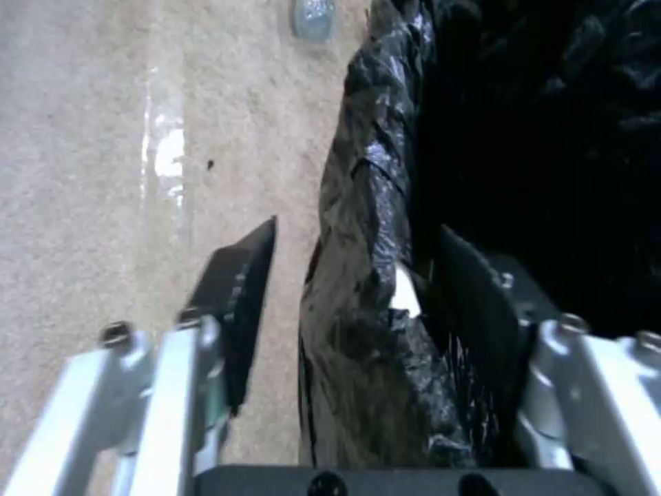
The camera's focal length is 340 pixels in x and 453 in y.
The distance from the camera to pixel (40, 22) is 41.1 cm.
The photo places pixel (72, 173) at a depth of 35.9 cm.
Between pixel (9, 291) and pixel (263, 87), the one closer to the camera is pixel (9, 291).
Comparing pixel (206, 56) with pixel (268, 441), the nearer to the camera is pixel (268, 441).
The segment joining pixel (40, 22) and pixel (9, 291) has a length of 26.6 cm.
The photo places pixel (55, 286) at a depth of 32.0 cm.
